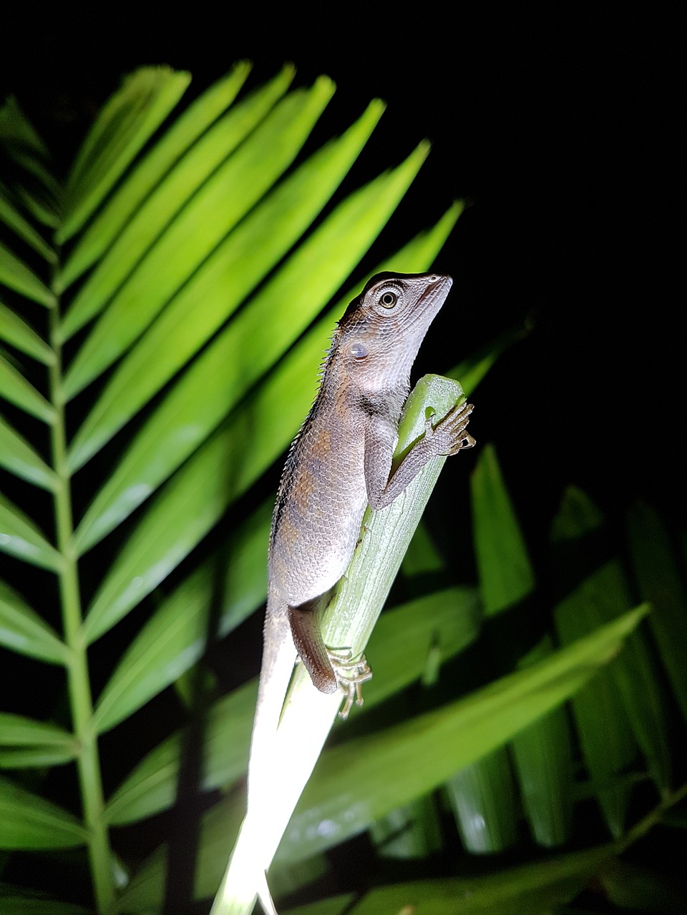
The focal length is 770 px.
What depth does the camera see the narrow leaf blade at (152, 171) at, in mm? approx. 208 mm
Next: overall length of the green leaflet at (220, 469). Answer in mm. approx. 132 mm
